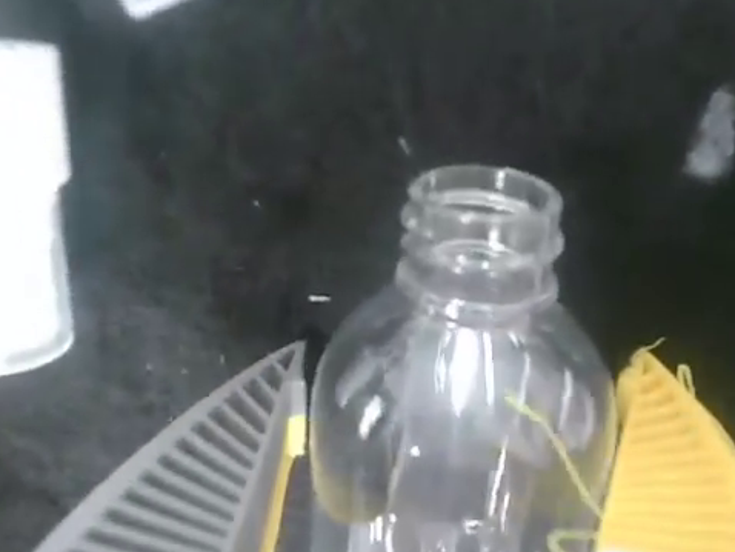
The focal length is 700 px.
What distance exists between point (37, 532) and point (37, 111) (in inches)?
3.60

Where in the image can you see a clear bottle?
(460, 414)

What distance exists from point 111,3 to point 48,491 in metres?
0.093

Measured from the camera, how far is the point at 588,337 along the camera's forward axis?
0.398ft

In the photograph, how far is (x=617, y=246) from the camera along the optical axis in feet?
0.375

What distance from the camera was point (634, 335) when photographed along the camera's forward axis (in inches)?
4.76

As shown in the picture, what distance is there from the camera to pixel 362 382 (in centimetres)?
10.3

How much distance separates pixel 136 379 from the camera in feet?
0.422

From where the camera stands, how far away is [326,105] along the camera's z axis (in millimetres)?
107

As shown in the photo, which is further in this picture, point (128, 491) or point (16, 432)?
point (16, 432)

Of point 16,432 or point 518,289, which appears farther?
point 16,432

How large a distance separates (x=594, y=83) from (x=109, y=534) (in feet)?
0.295

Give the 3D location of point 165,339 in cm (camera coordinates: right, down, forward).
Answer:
(-3.6, 1.1, 12.5)

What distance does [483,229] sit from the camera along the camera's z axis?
0.100m

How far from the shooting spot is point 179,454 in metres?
0.097

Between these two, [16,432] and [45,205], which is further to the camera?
[16,432]

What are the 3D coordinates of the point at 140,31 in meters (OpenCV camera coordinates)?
(-0.033, -0.036, 0.104)
